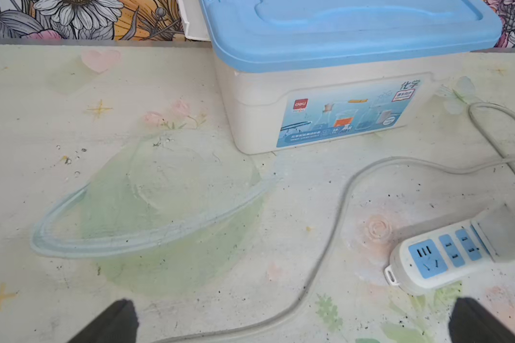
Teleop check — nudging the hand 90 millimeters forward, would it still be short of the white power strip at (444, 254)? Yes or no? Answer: yes
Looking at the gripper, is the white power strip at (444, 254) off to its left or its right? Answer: right
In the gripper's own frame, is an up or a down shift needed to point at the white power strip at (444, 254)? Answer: down
